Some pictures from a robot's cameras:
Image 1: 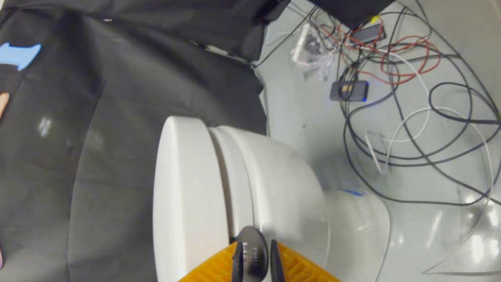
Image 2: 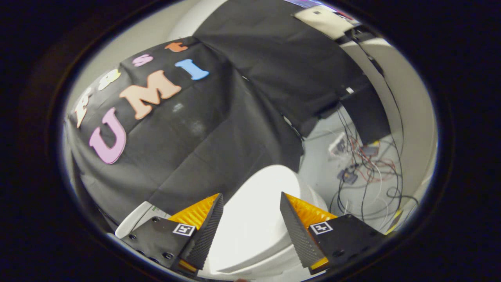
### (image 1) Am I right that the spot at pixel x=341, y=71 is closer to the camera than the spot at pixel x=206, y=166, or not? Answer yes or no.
no

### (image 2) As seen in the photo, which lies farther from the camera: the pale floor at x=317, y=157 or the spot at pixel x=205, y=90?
the pale floor at x=317, y=157

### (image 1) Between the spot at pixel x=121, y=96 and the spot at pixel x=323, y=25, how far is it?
771 millimeters

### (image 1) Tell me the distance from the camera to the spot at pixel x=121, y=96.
700 millimeters

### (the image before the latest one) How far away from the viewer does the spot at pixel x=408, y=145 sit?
375 millimeters

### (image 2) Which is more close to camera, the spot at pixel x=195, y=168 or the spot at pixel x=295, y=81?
the spot at pixel x=195, y=168

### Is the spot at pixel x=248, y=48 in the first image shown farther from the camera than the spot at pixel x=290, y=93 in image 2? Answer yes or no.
yes

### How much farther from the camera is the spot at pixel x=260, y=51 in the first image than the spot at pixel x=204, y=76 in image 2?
367 millimeters

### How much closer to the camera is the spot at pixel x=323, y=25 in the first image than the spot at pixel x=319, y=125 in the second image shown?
461 millimeters

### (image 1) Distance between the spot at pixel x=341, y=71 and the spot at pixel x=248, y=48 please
643 millimeters

